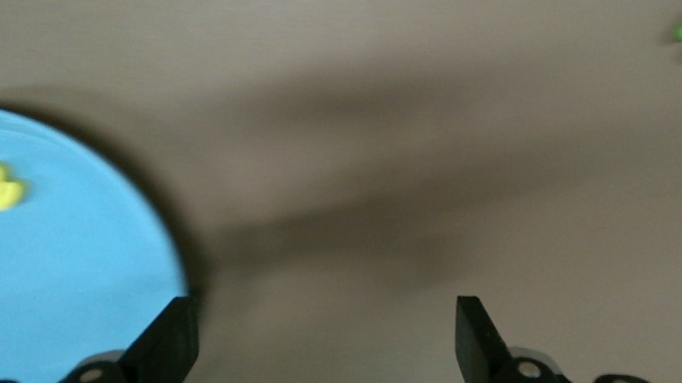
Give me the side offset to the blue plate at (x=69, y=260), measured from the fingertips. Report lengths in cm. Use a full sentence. The horizontal offset in the image from the tool tip to the blue plate at (x=69, y=260) is 14.0 centimeters to the left.
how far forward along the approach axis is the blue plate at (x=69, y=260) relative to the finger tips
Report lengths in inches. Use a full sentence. The approach depth from the fingertips to the blue plate at (x=69, y=260) is about 2.5 inches.
